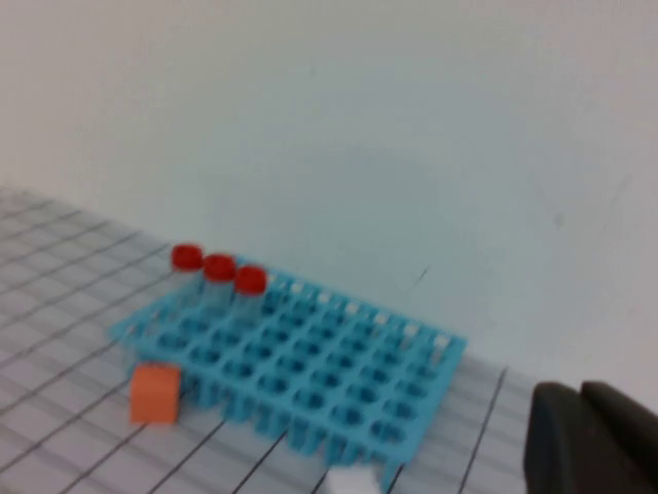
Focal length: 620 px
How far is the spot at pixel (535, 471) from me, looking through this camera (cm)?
11.1 centimeters
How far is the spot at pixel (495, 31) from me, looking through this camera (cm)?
53.4 centimeters
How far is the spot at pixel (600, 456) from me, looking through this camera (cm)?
8.5 centimeters
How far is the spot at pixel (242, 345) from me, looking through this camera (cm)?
52.2 centimeters
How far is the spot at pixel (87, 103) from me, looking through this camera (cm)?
76.6 centimeters
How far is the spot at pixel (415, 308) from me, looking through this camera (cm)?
66.7 centimeters
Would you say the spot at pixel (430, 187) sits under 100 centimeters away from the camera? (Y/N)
Y
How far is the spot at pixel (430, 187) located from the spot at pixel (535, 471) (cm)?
51.5 centimeters
